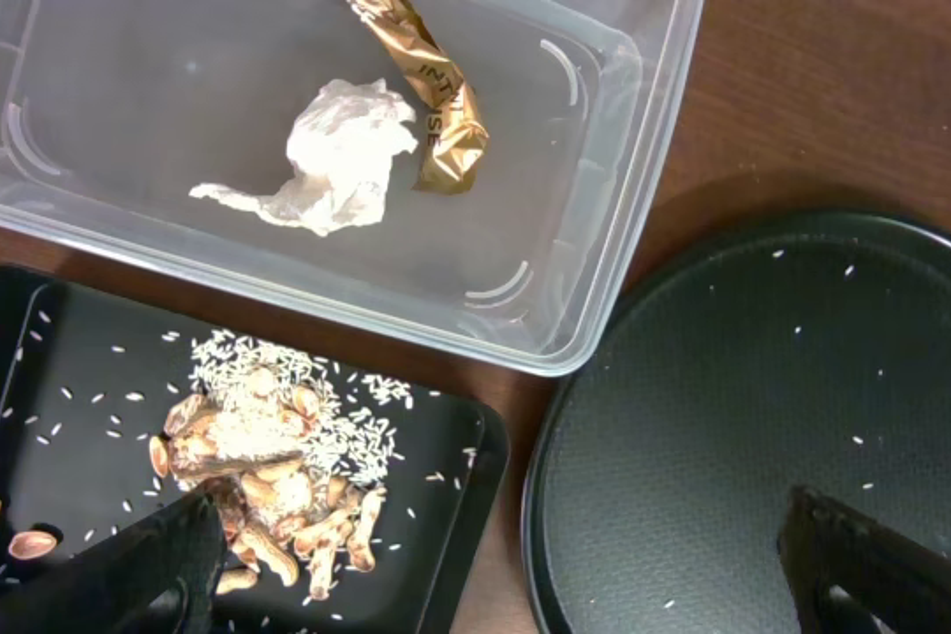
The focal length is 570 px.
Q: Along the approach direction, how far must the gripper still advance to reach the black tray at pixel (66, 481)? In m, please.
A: approx. 0.165 m
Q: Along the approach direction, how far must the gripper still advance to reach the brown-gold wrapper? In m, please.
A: approx. 0.226 m
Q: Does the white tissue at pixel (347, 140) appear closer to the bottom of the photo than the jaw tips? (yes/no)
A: no
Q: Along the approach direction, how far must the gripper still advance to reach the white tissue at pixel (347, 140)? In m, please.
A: approx. 0.200 m
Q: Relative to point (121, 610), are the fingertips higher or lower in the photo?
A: higher
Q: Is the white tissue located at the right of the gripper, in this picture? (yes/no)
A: no
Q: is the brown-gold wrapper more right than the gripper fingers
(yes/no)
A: no
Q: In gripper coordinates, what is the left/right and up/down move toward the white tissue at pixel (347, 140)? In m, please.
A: left by 0.073 m, up by 0.031 m
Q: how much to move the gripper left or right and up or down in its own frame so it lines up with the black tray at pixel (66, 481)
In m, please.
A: left by 0.239 m, down by 0.143 m
